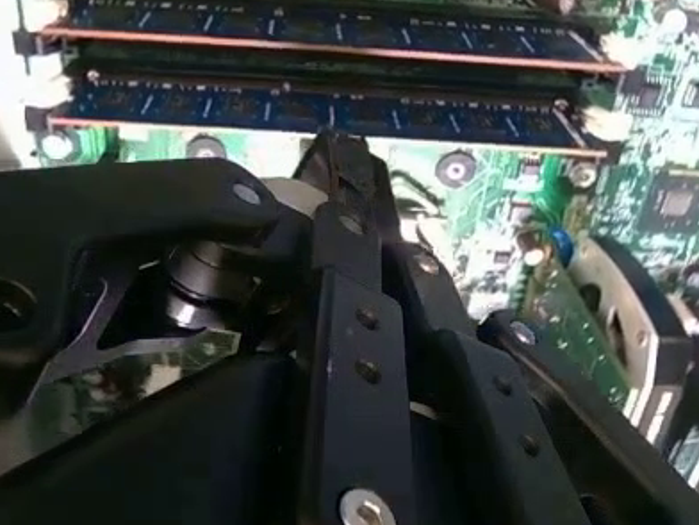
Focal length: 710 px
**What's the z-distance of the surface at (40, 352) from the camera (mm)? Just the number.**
67

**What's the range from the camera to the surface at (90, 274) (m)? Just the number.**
0.088

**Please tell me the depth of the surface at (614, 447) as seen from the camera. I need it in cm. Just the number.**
10.0

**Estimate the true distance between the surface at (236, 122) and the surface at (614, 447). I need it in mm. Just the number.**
112

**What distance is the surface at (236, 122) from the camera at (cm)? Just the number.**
17.0

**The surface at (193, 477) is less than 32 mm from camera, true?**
no

